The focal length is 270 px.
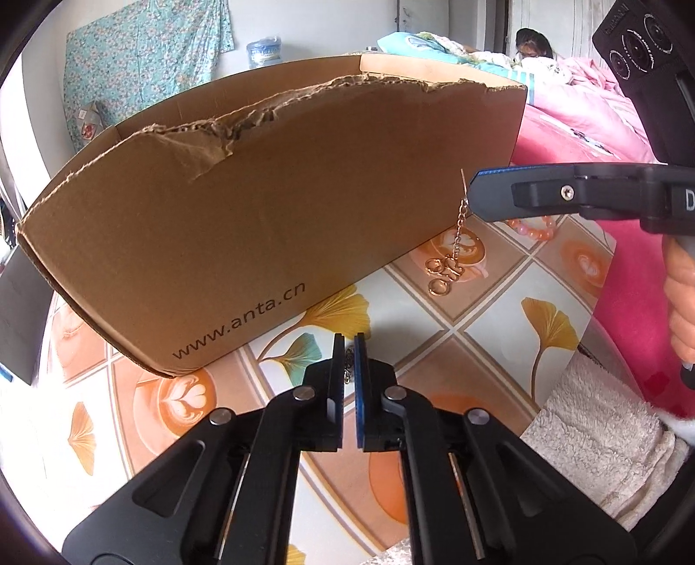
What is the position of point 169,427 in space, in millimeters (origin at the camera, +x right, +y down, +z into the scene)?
(-93, 78, 98)

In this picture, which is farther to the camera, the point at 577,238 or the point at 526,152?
the point at 526,152

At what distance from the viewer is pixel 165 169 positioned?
0.057 meters

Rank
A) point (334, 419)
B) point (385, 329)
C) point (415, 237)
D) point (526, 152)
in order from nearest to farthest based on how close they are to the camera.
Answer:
1. point (334, 419)
2. point (385, 329)
3. point (415, 237)
4. point (526, 152)

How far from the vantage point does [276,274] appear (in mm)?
113

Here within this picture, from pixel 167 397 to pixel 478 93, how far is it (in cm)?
23.6

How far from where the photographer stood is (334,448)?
0.067 meters

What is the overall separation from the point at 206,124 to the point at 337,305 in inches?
4.42

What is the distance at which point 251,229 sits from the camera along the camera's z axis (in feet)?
0.298

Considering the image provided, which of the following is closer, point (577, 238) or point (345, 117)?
point (345, 117)

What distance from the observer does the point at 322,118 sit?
0.076 metres

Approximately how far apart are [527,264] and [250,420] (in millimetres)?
193

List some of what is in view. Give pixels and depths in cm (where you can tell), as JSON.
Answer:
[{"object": "bench", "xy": [500, 330], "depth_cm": 13.1}, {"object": "gold chain", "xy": [459, 227]}, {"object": "box", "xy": [278, 209], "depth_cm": 9.2}]

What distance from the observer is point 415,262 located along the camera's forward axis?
166mm

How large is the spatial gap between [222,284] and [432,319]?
4.17 inches

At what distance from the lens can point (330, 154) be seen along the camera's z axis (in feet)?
0.290

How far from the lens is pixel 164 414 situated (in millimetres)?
103

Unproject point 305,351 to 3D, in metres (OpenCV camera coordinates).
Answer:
(-0.022, 0.038, 0.129)
